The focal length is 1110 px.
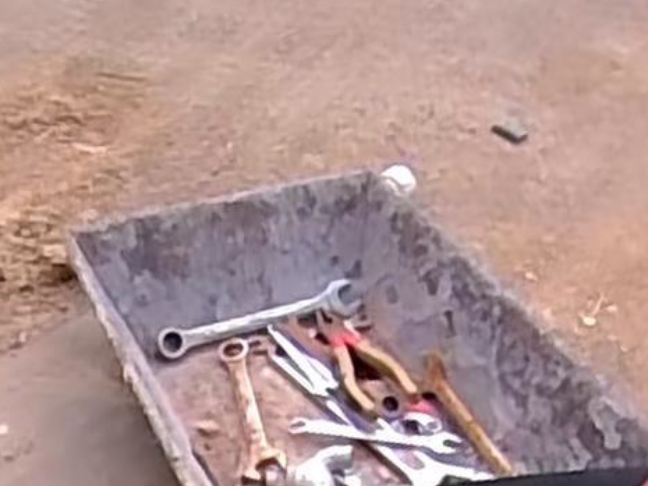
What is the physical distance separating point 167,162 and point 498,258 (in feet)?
1.28

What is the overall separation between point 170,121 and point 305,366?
475 mm

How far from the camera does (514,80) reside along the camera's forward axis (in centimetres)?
141.5

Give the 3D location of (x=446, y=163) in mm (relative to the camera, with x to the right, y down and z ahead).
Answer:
(133, -87, 1234)

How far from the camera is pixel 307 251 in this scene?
1.02 meters

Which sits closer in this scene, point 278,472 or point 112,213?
point 278,472

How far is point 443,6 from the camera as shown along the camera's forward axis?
1.59 meters

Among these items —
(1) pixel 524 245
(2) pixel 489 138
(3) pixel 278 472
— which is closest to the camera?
(3) pixel 278 472

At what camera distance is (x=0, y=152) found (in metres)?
1.27

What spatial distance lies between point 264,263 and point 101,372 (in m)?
0.18

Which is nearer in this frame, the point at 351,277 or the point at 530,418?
the point at 530,418

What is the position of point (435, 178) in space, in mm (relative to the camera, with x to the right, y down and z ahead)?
(119, -69, 1212)

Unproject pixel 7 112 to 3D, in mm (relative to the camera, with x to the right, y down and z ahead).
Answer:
(-387, -160, 1333)

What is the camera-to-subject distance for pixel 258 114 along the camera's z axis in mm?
1339

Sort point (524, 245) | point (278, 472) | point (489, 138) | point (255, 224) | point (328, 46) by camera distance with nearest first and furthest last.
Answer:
point (278, 472) < point (255, 224) < point (524, 245) < point (489, 138) < point (328, 46)

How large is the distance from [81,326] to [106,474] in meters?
0.20

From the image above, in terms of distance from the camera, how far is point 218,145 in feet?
4.21

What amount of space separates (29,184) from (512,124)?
561 millimetres

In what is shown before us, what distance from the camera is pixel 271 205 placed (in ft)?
3.29

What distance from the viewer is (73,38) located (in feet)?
4.83

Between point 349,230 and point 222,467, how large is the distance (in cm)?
26.4

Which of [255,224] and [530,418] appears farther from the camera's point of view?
[255,224]

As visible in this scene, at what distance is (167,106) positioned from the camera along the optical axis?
135.0cm
